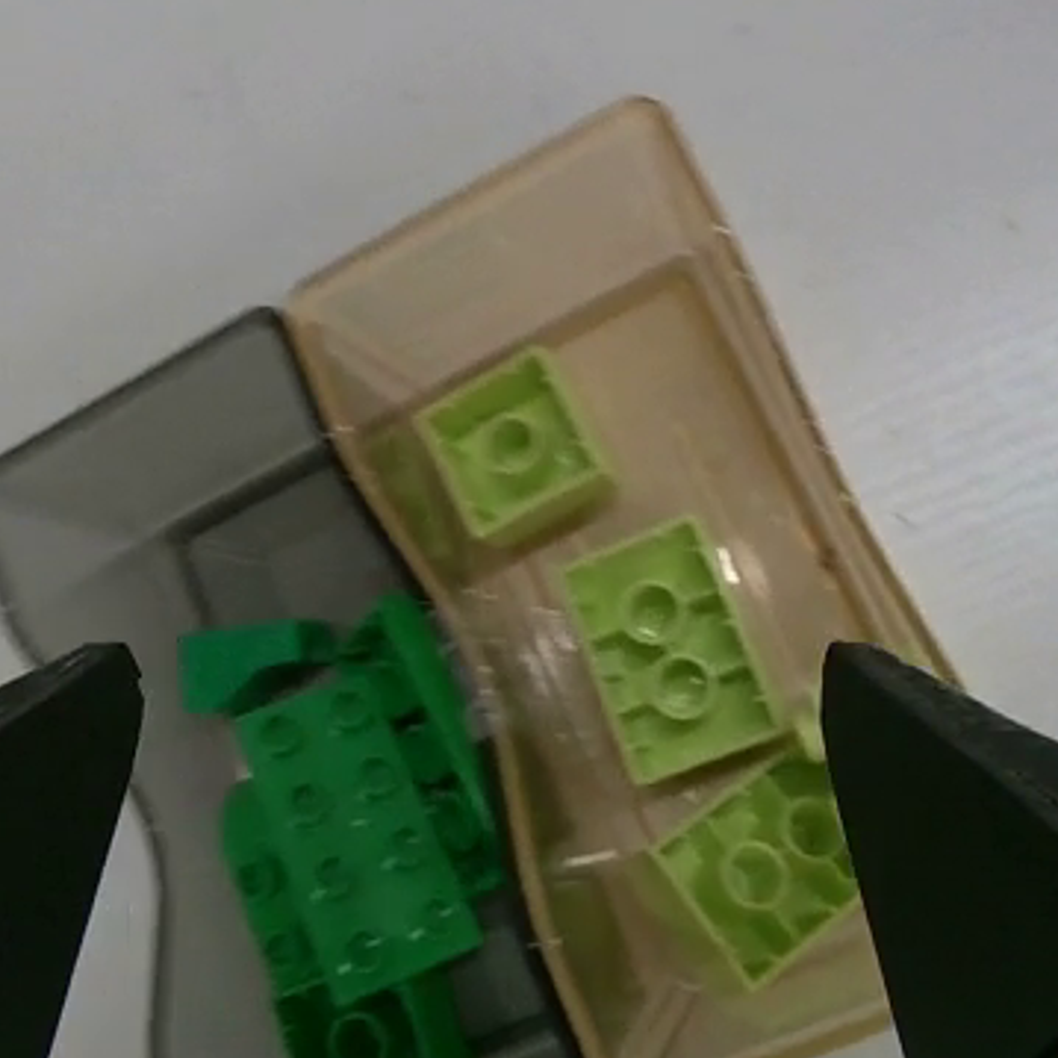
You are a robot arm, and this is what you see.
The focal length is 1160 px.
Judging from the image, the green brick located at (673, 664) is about 2 inches long.
